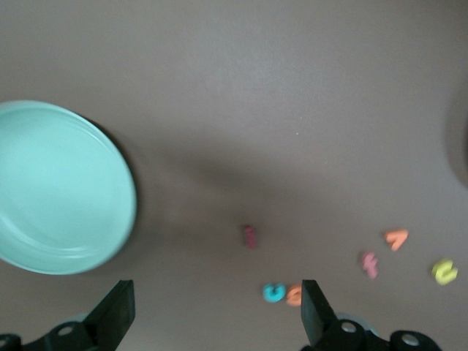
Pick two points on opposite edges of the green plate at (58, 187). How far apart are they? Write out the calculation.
Real size ≈ 19.2 cm
Edges: (68, 110), (68, 274)
Apparent size = 274 − 110 = 164 px
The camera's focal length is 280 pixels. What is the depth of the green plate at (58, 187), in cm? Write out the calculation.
Depth = focal length × real size ÷ apparent size = 280 × 19.2 ÷ 164 = 32.8 cm
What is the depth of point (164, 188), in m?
0.340
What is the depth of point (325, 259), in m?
0.361
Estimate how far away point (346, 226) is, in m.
0.350
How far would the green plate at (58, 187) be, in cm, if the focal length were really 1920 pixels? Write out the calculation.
Depth = focal length × real size ÷ apparent size = 1920 × 19.2 ÷ 164 = 224.8 cm
